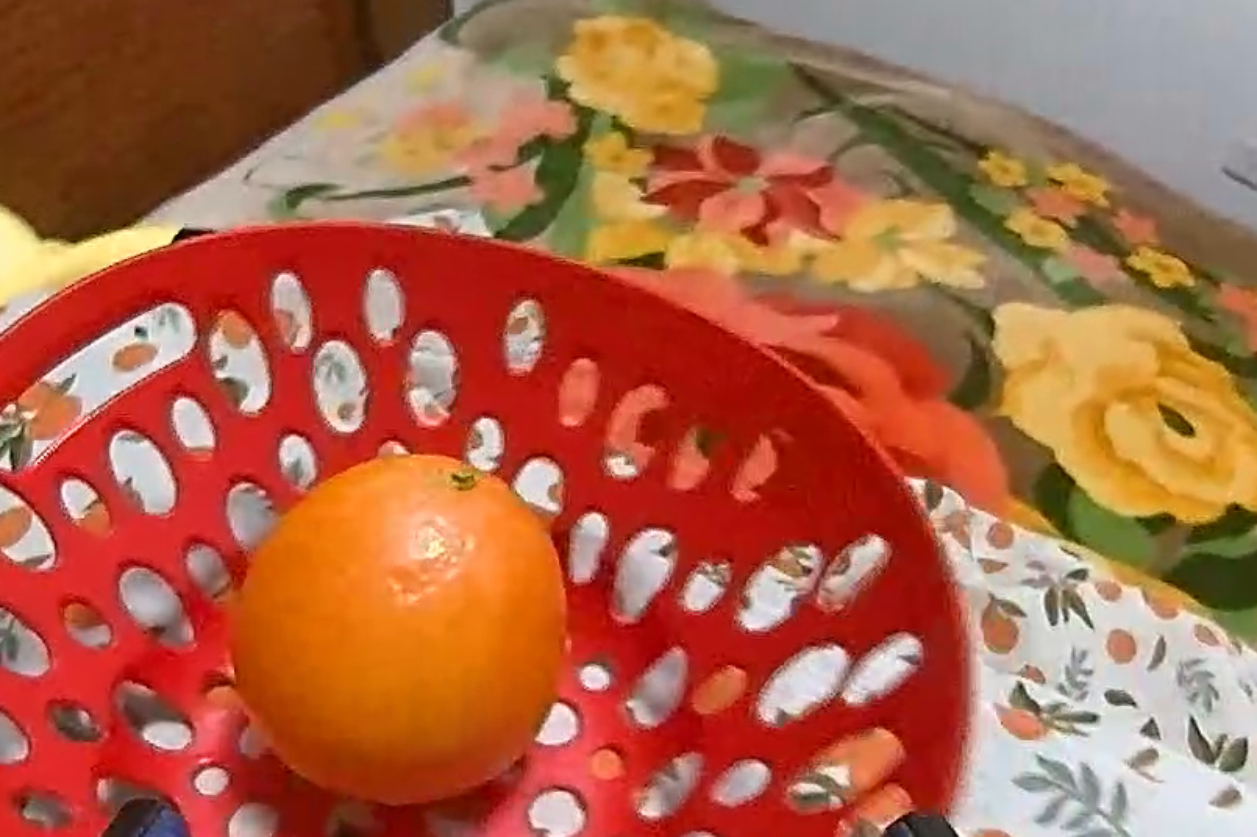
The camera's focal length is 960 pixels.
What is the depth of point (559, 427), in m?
0.265
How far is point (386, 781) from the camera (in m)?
0.208
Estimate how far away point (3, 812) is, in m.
0.193
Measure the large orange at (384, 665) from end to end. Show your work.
Physical size ≈ 8.0 cm
Opposite edges: (323, 789), (481, 474)
Apparent size = √((481 - 323)² + (789 - 474)²) = 352 px
